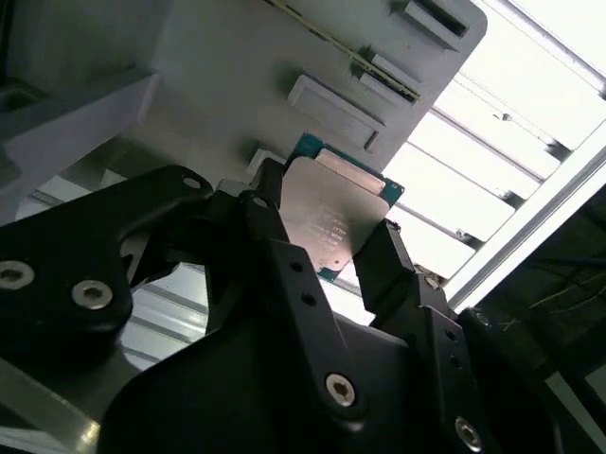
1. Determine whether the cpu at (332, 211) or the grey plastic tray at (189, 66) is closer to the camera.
the cpu
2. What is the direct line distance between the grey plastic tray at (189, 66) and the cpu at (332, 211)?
5.0 in
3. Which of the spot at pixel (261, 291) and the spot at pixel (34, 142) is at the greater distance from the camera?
the spot at pixel (34, 142)
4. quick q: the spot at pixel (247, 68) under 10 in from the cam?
yes
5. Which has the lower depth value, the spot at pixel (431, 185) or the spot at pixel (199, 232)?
the spot at pixel (199, 232)
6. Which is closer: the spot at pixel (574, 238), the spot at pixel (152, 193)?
the spot at pixel (152, 193)
